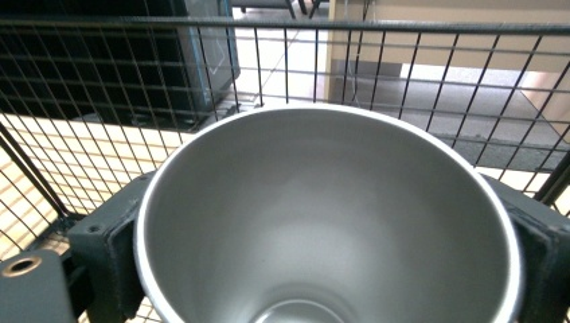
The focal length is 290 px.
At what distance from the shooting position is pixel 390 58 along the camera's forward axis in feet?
4.381

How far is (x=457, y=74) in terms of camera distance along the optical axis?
1907 millimetres

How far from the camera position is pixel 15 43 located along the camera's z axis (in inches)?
39.48

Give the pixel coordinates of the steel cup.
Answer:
(330, 216)

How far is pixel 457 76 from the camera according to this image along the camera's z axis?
1.914 meters

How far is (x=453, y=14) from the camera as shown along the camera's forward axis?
118.7cm

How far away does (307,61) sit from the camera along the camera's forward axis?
2.238 metres

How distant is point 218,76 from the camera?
1.680m

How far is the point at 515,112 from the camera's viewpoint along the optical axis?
1692 mm
